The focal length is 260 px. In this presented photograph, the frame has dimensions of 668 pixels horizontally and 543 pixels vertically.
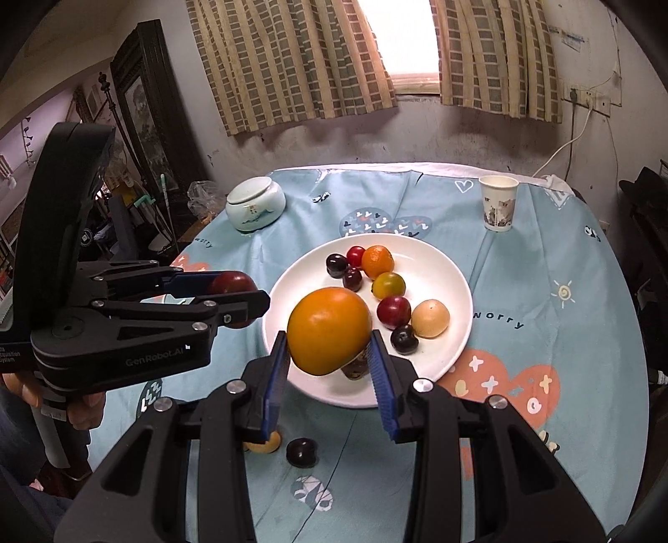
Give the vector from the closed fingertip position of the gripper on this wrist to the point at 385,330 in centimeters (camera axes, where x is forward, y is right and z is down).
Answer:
(16.4, 6.4, 3.1)

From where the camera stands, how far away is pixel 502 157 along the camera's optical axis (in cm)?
80.3

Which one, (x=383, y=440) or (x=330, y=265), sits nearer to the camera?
(x=383, y=440)

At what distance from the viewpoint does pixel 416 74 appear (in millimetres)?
745

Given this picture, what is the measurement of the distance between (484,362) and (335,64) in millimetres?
1030

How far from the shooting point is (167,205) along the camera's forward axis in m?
1.465

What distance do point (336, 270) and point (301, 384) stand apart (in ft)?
0.543

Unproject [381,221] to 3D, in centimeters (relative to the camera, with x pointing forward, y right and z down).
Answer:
(45.7, 9.3, -9.4)

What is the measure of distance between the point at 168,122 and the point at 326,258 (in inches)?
59.74

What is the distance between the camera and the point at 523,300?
0.263m

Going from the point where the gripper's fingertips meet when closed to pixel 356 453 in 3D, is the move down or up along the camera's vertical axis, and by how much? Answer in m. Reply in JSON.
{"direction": "down", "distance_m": 0.139}

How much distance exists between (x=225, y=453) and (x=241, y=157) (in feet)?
5.109

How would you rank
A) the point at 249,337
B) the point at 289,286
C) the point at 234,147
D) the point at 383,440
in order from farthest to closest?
the point at 234,147, the point at 289,286, the point at 249,337, the point at 383,440

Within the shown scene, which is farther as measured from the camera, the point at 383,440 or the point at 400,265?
the point at 400,265

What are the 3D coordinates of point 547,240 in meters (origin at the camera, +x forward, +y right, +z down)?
(0.312, 0.360, -0.054)

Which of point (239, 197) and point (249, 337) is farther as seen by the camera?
point (239, 197)

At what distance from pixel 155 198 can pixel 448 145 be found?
1933 millimetres

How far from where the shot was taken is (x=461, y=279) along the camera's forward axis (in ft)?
0.928

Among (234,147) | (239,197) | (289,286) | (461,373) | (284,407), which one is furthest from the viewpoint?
(234,147)

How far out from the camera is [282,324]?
1.052 feet

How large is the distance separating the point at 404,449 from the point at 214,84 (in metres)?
1.501

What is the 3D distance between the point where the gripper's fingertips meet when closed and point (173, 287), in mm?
113

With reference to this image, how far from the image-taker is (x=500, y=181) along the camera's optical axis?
12.96 inches

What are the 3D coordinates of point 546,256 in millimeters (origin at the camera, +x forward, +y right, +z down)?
(292, 334, -26)

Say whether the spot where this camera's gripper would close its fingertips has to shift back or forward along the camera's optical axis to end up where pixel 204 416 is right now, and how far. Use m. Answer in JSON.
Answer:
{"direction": "back", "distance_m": 0.072}

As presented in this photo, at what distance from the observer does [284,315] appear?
33.1cm

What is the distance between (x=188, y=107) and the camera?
1176 millimetres
